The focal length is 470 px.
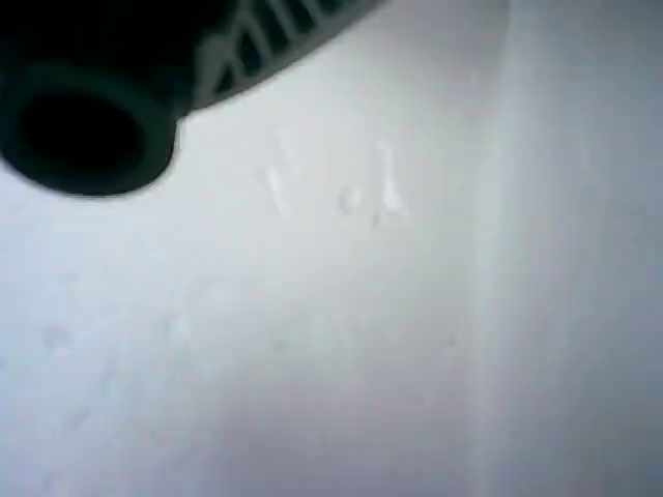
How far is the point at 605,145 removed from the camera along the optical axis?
0.229 meters

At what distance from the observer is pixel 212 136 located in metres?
0.219

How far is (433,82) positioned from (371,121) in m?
0.034

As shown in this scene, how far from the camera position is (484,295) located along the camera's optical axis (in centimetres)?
23.7

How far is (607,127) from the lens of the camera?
227 mm

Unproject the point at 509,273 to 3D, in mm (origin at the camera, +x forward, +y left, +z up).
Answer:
(236, -92, -16)

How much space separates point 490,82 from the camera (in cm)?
22.2

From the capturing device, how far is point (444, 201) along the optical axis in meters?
0.229

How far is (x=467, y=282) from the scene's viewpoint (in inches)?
9.26

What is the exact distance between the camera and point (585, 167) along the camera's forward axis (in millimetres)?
230

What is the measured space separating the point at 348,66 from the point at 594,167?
12.9 centimetres

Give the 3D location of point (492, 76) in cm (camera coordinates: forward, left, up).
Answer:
(22.2, -7.8, 7.7)

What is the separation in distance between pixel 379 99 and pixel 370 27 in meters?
0.032

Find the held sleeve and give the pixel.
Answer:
(88, 128)

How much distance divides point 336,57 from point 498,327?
15.4cm
